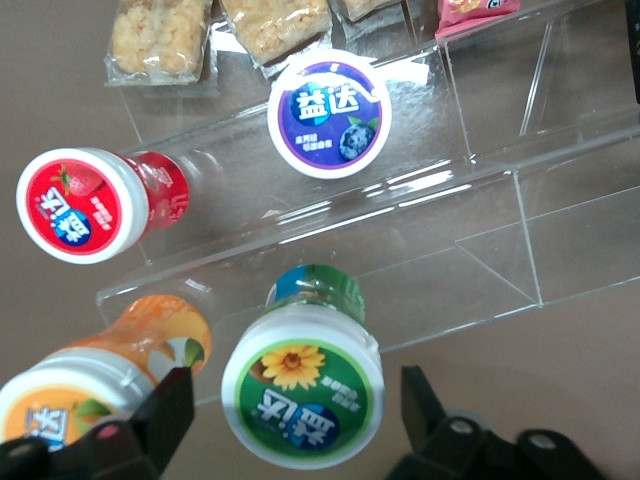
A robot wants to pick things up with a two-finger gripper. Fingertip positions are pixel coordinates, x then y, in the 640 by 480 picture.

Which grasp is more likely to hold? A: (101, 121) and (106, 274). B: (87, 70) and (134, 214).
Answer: A

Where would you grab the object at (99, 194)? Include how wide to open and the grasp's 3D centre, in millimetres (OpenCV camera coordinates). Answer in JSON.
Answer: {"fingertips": [[91, 130], [129, 268]], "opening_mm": 76, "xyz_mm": [-115, -21, 207]}

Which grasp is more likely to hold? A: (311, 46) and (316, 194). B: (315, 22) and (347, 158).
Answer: A

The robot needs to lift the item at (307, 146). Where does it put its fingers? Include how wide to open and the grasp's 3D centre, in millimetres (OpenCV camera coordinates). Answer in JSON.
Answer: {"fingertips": [[258, 134], [404, 110]], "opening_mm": 75, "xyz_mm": [3, -60, 196]}

